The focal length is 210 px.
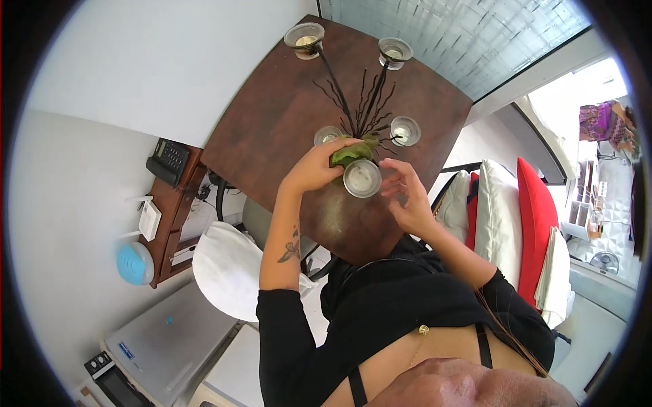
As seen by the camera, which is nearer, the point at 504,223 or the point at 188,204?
the point at 504,223

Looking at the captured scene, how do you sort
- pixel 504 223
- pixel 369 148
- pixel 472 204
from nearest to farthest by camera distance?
pixel 369 148, pixel 504 223, pixel 472 204

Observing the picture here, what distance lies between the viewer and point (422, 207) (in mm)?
300

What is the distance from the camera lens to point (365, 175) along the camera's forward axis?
0.355 m

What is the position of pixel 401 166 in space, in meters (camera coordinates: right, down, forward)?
(0.111, -0.064, 0.296)

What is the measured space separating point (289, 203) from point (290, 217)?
2.6cm

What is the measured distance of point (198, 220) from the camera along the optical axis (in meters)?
1.162

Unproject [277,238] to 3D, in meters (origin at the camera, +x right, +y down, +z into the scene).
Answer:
(-0.086, 0.051, 0.347)

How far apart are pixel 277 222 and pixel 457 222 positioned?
2.413ft

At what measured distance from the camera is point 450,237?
1.014 ft

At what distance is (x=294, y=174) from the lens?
334 mm

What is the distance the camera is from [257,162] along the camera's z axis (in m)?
0.622

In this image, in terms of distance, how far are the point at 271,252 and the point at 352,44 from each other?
28.92 inches

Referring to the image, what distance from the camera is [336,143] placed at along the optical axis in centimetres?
34.2

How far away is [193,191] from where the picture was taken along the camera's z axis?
28.76 inches

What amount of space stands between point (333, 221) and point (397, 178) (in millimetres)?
325

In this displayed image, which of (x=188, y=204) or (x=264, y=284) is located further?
(x=188, y=204)

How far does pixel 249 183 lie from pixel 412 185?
0.504 meters

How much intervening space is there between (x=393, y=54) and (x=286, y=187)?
12.37 inches

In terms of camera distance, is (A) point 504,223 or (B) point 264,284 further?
(A) point 504,223

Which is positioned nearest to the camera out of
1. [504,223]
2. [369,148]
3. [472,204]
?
[369,148]

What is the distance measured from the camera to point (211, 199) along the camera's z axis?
1157mm

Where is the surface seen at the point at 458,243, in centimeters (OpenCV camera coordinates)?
(22.9, 6.1, 31.1)
